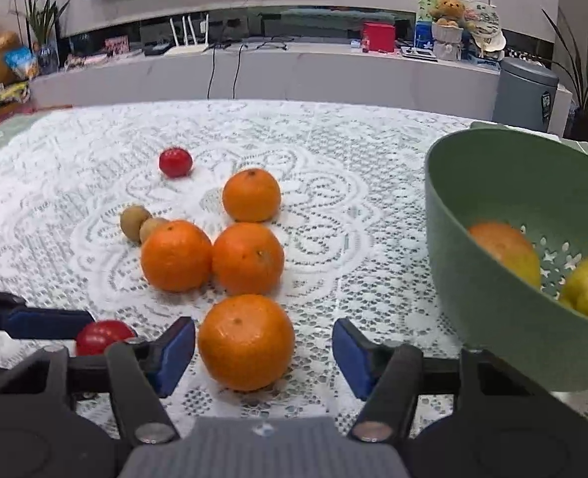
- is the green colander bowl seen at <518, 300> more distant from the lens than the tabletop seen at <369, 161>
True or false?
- False
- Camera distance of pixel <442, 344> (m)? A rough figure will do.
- 0.20 m
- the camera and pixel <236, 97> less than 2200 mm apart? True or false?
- True
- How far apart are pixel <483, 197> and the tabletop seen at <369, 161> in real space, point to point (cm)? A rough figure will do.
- 14 cm
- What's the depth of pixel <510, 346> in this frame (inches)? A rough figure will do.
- 6 in
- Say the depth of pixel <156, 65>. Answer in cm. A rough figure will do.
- 149 cm
